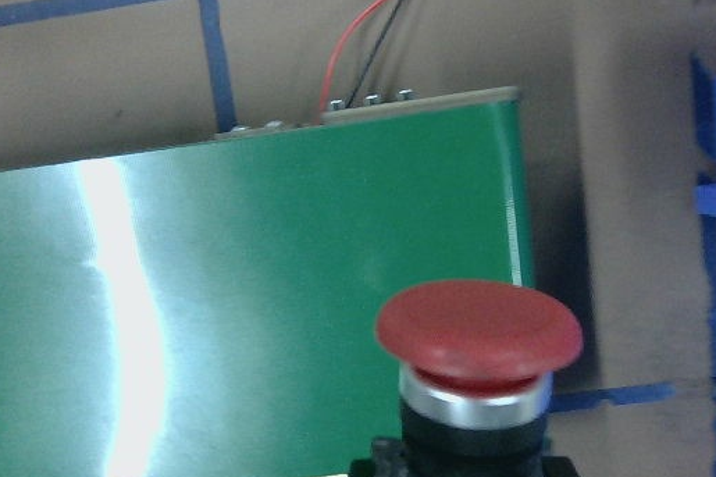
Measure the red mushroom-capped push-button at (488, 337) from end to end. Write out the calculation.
Actual size ≈ 4.2 cm
Opposite edges: (378, 337), (581, 337)
Size in the image = 581 - 378 = 203 px
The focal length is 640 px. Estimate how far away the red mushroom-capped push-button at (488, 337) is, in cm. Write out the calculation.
Distance from the camera = focal length * actual size / size in the image = 640 * 4.2 / 203 = 13.2 cm
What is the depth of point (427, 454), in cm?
12.8
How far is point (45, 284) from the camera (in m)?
0.28
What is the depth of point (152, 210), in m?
0.27
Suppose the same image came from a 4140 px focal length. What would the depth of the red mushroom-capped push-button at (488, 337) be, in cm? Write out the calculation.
Distance from the camera = focal length * actual size / size in the image = 4140 * 4.2 / 203 = 85.7 cm
